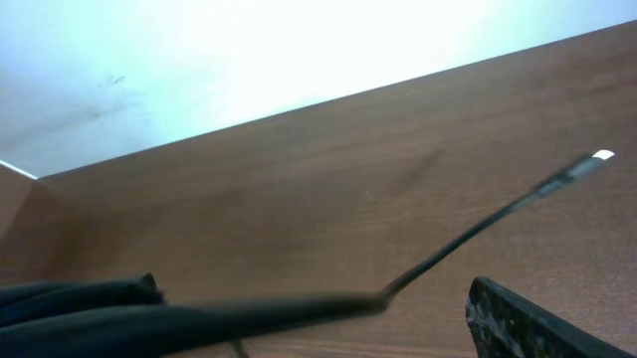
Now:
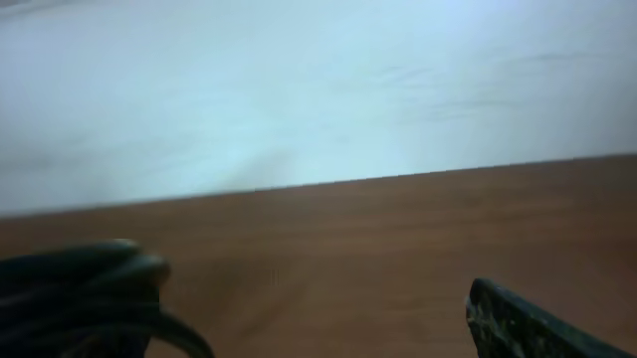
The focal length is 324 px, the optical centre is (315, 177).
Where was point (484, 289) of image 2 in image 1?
on the gripper
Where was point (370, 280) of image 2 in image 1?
[432, 182]
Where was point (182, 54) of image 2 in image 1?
out of view
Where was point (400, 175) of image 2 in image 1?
[459, 66]
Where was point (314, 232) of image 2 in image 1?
[366, 140]
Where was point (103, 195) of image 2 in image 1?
[156, 133]
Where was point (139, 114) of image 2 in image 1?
[168, 40]
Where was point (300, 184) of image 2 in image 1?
[345, 93]
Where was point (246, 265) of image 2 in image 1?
[300, 181]
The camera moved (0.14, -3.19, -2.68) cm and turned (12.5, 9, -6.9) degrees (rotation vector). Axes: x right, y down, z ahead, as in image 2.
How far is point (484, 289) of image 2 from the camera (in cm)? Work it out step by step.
Match in image 1: it moves with the camera, so can't triangulate
Depth: about 8.7 cm
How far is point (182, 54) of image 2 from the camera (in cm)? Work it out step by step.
Match in image 1: out of view, so can't triangulate
Depth: about 43.4 cm
